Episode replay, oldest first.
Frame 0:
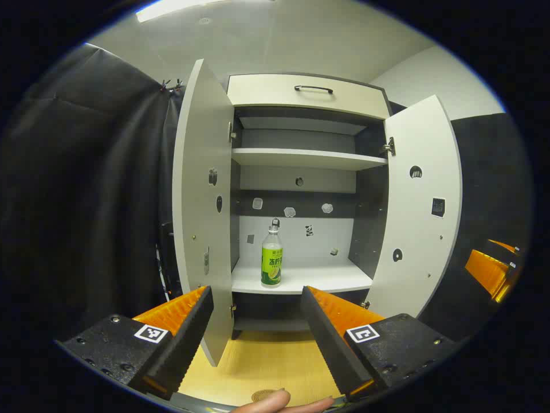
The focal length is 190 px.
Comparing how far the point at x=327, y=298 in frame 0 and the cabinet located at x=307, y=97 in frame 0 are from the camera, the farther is the cabinet located at x=307, y=97 in frame 0.
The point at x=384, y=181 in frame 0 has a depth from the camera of 50.2 centimetres.
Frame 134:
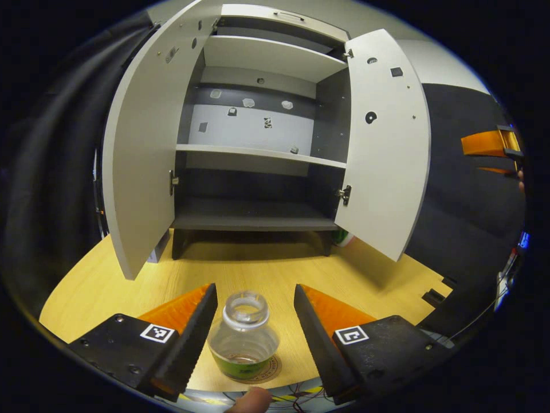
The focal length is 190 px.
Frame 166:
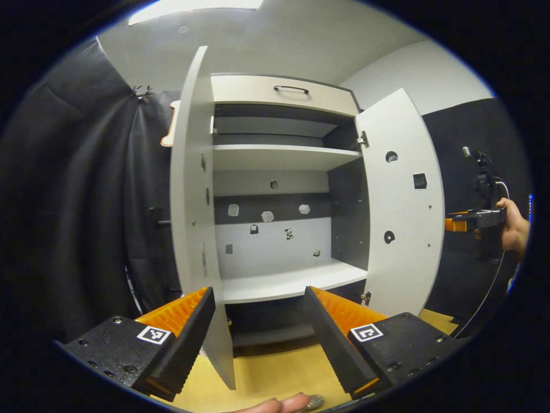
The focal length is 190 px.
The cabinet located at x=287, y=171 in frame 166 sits 75.2 centimetres from the camera.
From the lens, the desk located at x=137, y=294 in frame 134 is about 25.4 centimetres away.
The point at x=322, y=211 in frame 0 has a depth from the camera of 73.9 centimetres.
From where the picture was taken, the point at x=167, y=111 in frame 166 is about 66.9 centimetres away.
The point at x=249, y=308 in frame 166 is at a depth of 62.9 centimetres.
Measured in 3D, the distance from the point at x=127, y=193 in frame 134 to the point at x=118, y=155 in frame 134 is 5.9 centimetres.
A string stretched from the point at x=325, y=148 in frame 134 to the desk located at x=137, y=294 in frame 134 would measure 73.6 centimetres.
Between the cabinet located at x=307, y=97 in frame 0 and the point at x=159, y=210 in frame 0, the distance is 79.9 centimetres.
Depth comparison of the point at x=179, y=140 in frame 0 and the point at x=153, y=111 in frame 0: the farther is the point at x=153, y=111 in frame 0.
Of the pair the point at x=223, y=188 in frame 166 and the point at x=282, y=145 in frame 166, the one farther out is the point at x=223, y=188 in frame 166.
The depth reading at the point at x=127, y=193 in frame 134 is 17.0 centimetres.
